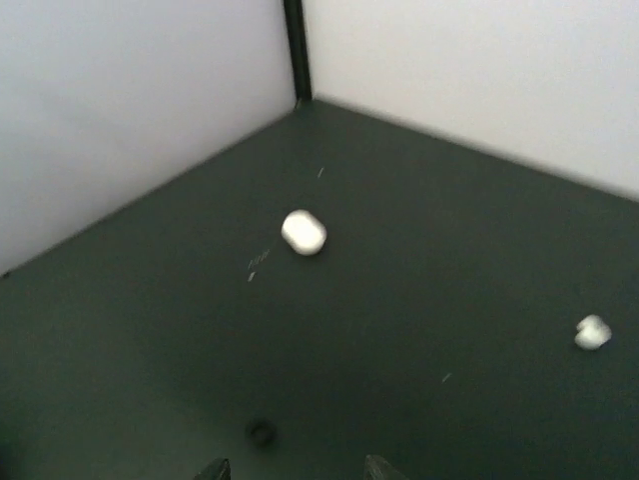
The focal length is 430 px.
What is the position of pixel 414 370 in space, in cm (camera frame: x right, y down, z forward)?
(9.1, 12.5, 42.1)

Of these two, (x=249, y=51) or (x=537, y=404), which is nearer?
(x=537, y=404)

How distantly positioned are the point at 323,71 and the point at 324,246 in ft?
1.450

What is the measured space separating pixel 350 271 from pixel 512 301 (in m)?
0.176

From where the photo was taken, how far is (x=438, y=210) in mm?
594

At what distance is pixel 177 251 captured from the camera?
0.580 m

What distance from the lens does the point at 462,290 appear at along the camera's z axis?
1.604 feet

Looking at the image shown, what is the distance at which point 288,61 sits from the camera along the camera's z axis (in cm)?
87.3

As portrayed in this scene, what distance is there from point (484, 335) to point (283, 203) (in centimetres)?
32.8

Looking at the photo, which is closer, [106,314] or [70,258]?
[106,314]

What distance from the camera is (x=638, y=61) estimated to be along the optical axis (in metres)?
0.502

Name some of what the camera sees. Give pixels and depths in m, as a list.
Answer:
- small dark earbud [259,432]: 0.387 m

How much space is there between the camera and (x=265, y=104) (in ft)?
2.864

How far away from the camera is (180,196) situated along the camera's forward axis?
68.0cm

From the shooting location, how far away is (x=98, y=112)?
2.084 ft

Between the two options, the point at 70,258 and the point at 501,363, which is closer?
the point at 501,363

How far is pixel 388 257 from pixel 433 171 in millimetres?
196

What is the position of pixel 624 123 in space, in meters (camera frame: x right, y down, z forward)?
(0.363, -0.139, 0.542)
